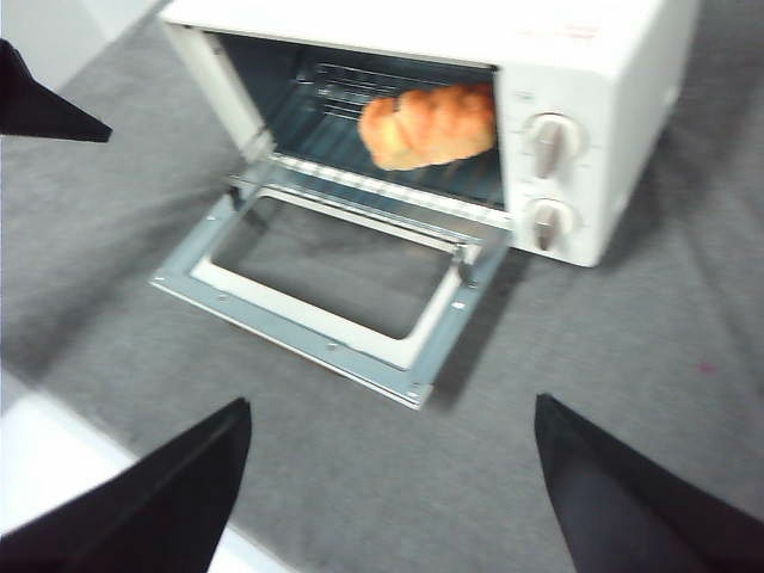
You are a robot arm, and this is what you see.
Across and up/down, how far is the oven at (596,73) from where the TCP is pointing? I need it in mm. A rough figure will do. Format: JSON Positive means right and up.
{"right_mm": 105, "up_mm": 73}
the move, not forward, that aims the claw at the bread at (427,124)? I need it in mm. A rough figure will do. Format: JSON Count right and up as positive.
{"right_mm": 27, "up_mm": 38}
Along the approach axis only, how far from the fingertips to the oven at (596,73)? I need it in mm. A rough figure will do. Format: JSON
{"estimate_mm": 194}
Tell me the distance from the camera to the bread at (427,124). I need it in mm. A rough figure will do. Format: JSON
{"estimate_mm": 402}
